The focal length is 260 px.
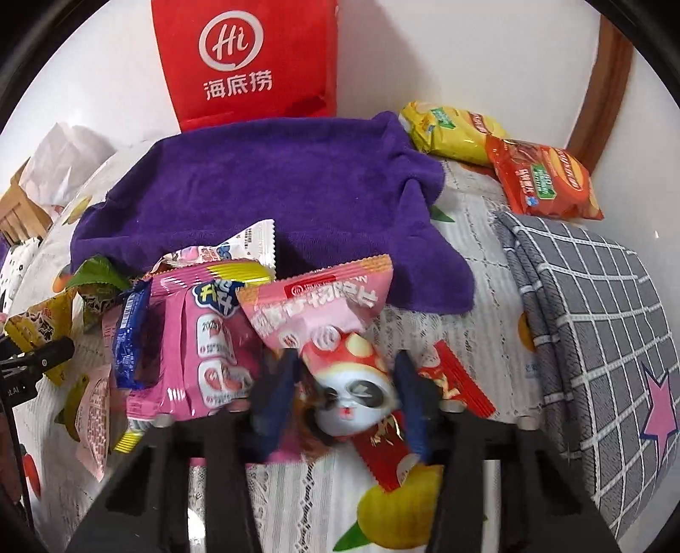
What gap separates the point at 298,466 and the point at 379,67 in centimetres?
47.2

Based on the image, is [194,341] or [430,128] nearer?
[194,341]

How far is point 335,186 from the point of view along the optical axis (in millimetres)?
233

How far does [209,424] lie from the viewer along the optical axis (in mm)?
67

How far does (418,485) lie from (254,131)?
37.3 centimetres

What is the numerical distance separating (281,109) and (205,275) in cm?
25.4

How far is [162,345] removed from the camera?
0.340 feet

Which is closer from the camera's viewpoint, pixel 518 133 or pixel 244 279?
pixel 244 279

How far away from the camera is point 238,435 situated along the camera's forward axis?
0.07m

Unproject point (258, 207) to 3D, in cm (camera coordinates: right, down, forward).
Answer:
(-7.7, -7.2, 21.4)

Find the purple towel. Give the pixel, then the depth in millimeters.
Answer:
(264, 192), 227 millimeters

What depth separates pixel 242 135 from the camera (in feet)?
0.88

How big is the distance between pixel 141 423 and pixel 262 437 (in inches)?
3.22

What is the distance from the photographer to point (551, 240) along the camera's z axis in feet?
0.58

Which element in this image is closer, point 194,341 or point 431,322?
point 194,341

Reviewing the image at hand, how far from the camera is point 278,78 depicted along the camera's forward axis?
224mm

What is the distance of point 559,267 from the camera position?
6.09 inches

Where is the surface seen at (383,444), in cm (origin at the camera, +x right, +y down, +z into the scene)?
(1.9, 7.9, 11.7)
